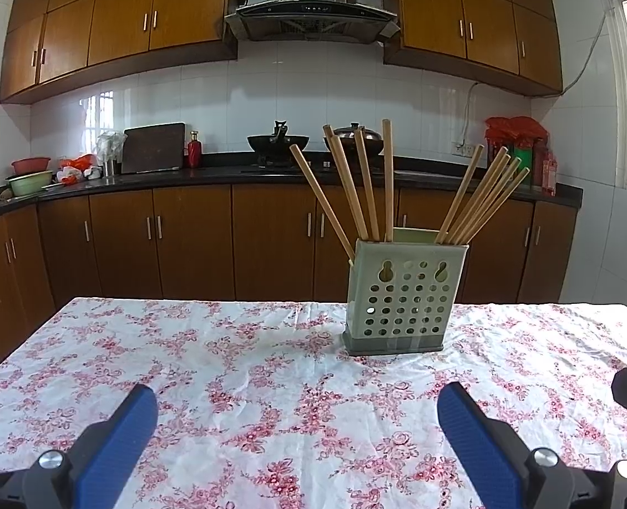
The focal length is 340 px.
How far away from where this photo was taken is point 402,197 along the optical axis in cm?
146.2

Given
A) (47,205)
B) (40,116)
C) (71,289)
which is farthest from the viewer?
(40,116)

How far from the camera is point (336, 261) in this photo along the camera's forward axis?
5.010 feet

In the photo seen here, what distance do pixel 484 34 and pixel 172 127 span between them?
6.035 feet

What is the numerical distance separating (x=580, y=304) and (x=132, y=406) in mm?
773

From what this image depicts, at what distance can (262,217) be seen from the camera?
57.16 inches

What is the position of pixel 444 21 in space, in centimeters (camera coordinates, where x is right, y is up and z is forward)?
(69.4, 124.7, 139.4)

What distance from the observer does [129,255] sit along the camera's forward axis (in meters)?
1.457

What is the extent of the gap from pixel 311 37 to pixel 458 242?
1.810 metres

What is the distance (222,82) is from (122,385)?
1.896 m

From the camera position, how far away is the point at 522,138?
1.687m

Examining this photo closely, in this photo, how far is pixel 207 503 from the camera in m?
0.180

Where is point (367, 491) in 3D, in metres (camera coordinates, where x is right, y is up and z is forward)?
(0.041, -0.169, 0.200)

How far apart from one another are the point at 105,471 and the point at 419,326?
367 mm

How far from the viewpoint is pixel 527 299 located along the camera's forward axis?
164.2cm

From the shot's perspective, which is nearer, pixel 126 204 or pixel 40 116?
pixel 126 204

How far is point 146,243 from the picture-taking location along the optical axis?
4.744ft

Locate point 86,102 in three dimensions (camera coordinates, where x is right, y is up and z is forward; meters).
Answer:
(-1.455, 1.057, 1.717)

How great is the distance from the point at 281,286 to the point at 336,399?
1256mm

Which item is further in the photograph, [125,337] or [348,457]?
[125,337]

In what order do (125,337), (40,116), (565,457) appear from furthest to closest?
1. (40,116)
2. (125,337)
3. (565,457)

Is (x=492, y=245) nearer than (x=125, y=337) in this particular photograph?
No

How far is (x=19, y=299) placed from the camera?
1.194 metres
